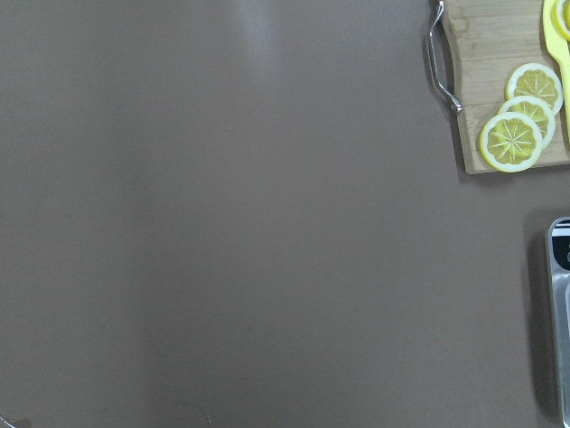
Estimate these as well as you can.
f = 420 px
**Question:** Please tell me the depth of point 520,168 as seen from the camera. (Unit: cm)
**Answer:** About 39.5 cm.

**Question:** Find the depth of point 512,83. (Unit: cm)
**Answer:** Point 512,83 sits about 40.5 cm away.

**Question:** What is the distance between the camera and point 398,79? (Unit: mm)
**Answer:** Looks like 421 mm.

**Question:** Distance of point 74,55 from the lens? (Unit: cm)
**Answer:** Around 40.7 cm.

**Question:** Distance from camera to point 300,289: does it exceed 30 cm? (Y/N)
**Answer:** Y

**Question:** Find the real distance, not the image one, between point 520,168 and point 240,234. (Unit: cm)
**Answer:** Estimated: 27.1 cm.

